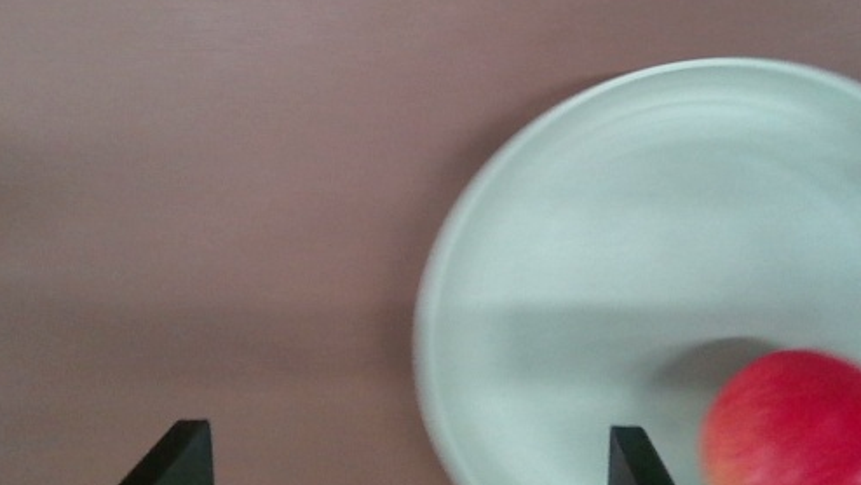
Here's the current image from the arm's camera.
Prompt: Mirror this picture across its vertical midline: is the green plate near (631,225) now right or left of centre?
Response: left

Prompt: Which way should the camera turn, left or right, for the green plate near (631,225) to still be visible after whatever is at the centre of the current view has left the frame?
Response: right

